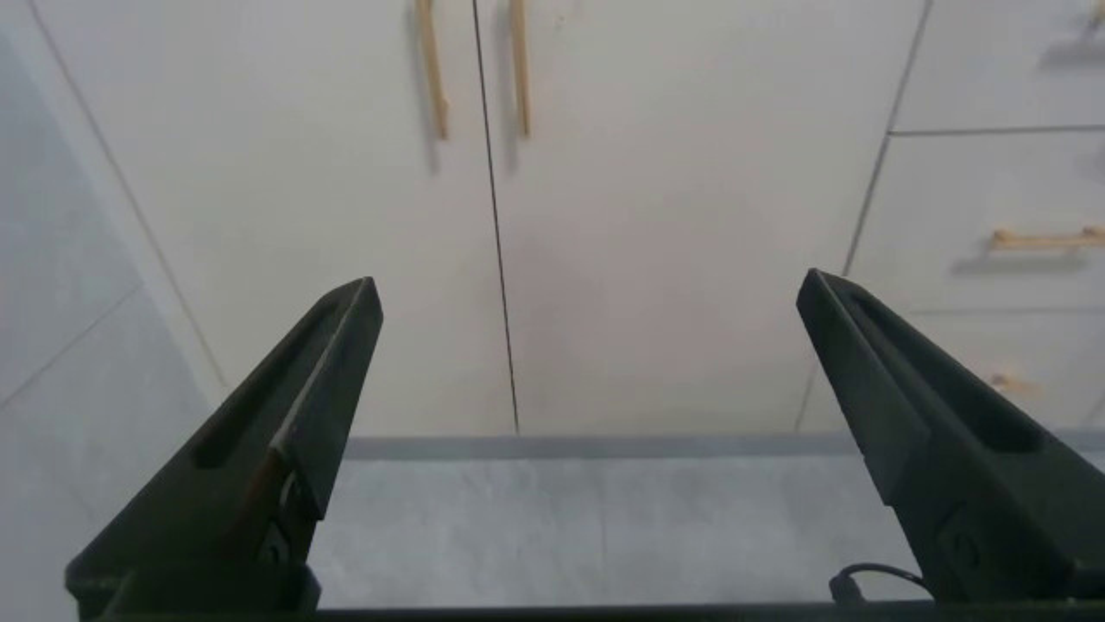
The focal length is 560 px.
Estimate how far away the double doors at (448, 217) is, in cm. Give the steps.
Real size ≈ 82.4 cm
Edge pixels: (144, 217), (858, 217)
Size in pixels = 858 − 144 = 714 px
Depth = focal length × real size / size in pixels = 560 × 82.4 / 714 = 64.6 cm
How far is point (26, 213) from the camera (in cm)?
53.7
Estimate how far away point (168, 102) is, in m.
0.56
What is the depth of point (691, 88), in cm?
55.9
